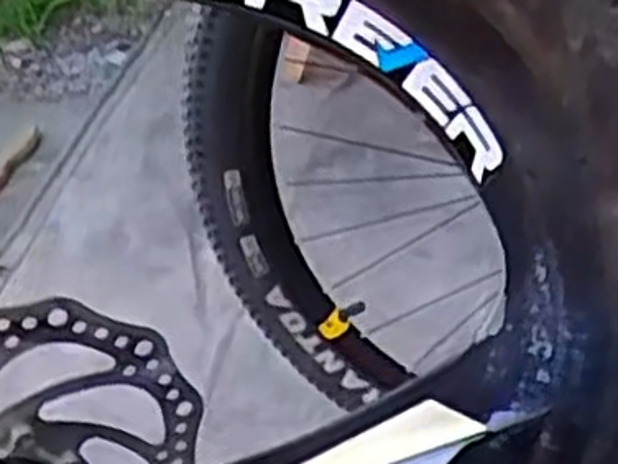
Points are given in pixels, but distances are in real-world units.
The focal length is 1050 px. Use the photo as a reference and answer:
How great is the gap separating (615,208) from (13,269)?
1.028m

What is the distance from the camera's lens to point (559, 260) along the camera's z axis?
40.5 cm

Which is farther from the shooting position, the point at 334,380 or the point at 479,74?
the point at 334,380

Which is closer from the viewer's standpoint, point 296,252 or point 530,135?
point 530,135

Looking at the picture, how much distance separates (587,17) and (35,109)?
1.341 m

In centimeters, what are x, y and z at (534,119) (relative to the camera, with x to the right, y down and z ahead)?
(7.7, -3.9, 35.6)

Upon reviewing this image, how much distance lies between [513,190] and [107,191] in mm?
1025

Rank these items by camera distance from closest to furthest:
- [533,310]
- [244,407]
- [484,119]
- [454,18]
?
[454,18] < [484,119] < [533,310] < [244,407]

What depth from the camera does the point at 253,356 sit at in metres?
1.145

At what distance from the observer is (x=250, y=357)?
1.145 meters

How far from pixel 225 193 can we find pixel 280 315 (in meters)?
0.120

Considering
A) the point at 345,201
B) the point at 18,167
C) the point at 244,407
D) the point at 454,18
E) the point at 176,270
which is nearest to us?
the point at 454,18

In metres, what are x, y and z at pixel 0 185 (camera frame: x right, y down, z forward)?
(-0.403, -0.061, 1.421)

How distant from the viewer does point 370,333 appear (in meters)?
0.883

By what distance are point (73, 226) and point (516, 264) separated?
101.8 cm

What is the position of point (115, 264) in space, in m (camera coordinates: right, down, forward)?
(-0.230, 0.039, 1.285)

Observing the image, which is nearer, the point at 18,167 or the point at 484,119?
the point at 484,119

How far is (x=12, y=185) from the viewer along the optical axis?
1.425 meters

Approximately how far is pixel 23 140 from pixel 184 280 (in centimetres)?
39.2

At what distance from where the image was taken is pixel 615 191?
1.253ft

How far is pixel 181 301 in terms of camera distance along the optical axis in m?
1.220

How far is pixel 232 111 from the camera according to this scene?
75.1 centimetres

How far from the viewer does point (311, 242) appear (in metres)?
0.834
